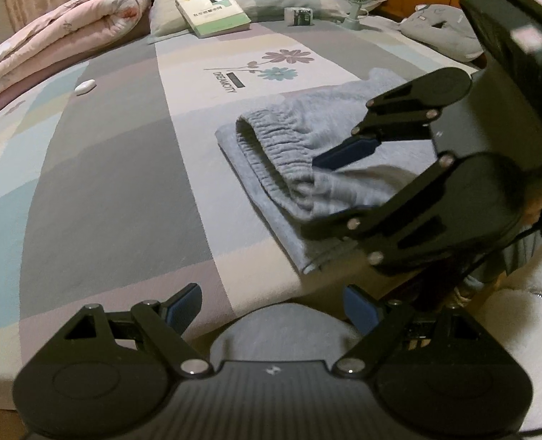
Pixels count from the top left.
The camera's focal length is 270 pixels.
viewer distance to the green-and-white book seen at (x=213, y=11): 62.6 centimetres
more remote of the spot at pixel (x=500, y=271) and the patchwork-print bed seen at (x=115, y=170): The spot at pixel (x=500, y=271)
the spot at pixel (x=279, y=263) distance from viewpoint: 21.6 centimetres
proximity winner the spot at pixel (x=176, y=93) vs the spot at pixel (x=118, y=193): The spot at pixel (x=118, y=193)
